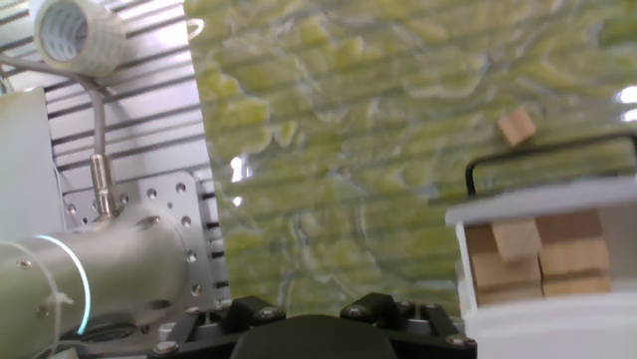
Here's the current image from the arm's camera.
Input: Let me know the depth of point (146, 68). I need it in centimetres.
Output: 62.4
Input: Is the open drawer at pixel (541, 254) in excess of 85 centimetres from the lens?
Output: no
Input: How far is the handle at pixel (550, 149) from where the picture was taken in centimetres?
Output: 49.4
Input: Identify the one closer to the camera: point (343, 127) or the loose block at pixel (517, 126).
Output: loose block at pixel (517, 126)
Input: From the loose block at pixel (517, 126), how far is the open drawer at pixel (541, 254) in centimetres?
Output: 16.8
